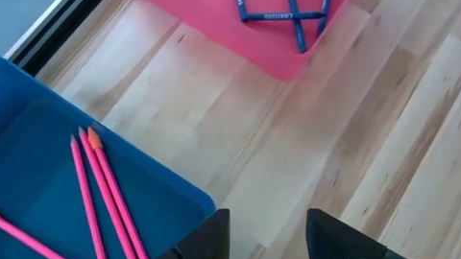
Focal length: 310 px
Question: what is distance of the dark blue bin seen at x=7, y=123 to the camera
Answer: I'd say 326 millimetres.

Question: Where does the dark blue bin seen at x=7, y=123 sit laterally compared with the fingertips?
Answer: That's 263 millimetres to the left.

